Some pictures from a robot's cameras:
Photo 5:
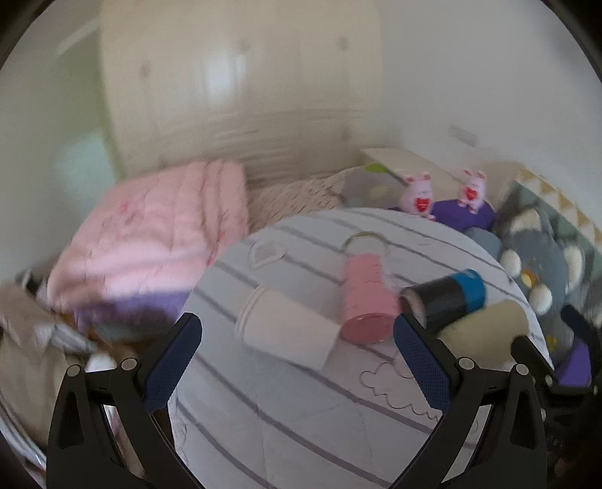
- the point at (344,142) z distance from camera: 186.7 cm.
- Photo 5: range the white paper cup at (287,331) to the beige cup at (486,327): 20.6 cm.
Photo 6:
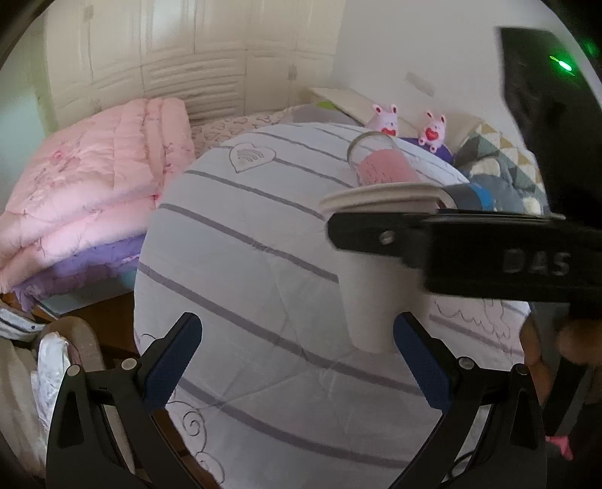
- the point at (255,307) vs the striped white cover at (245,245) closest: The point at (255,307).
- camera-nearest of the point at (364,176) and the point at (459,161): The point at (364,176).
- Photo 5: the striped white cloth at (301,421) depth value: 17.8 cm.
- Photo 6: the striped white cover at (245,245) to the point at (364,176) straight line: 14.0 cm.
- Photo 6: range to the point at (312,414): 11.9 cm.
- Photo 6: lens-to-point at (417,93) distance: 105.3 cm.
